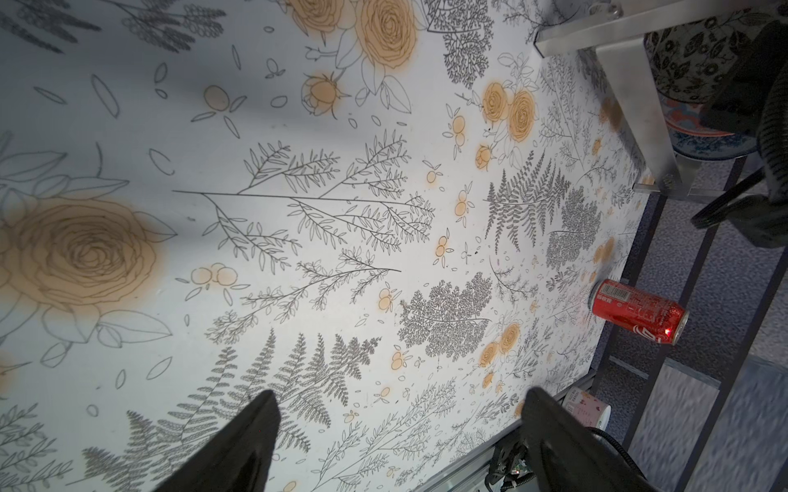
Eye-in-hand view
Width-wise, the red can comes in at 6cm.
